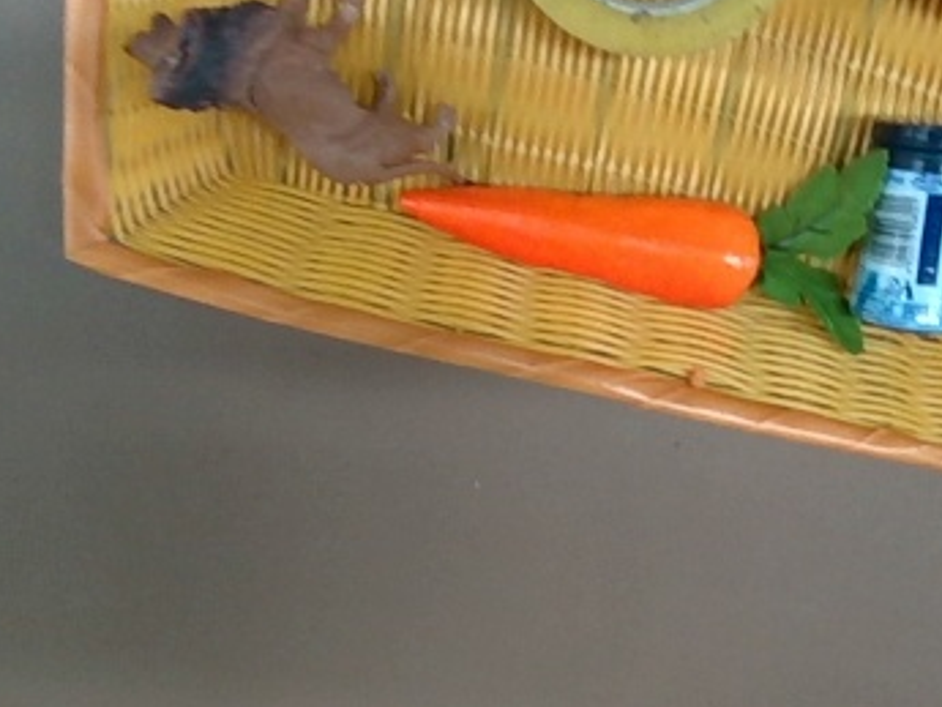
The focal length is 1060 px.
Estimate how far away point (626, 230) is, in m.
0.410
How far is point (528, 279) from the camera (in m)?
0.424
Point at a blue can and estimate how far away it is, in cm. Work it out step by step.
Location: (916, 282)
Edges: (913, 331), (938, 125)
Size in pixels = sqrt((938 - 913)^2 + (331 - 125)^2) = 208 px
Real size ≈ 7.7 cm
Depth = focal length * real size / size in pixels = 1060 * 7.7 / 208 = 39.2 cm
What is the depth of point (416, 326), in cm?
39.2
